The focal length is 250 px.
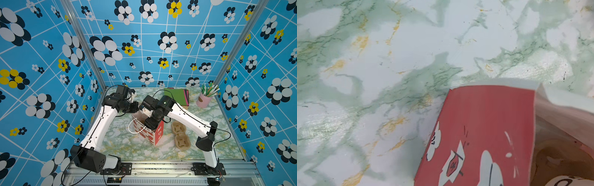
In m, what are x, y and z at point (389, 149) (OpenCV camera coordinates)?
(-0.057, 0.059, 0.325)

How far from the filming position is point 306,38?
1.041ft

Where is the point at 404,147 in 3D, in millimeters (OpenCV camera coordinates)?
(-43, 58, 327)

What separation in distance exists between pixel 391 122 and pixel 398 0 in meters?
0.133

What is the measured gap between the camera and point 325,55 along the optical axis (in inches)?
12.55

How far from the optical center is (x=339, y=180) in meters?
0.321

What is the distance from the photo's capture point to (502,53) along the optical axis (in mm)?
335

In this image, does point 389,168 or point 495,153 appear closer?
point 495,153

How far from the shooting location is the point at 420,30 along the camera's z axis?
12.83 inches

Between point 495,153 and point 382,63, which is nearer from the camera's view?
point 495,153

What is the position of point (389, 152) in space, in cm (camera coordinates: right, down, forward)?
(-5.8, 6.2, 32.5)

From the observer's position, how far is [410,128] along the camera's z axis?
0.327 meters

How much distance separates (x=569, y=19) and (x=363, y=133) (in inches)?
12.06

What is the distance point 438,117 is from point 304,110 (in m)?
0.133

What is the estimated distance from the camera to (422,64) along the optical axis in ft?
1.072

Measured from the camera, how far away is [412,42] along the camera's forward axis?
32.5 centimetres

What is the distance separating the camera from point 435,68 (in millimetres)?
328

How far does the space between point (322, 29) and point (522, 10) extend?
235 mm

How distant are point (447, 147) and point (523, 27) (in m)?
0.210

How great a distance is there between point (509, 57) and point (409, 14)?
0.133 m
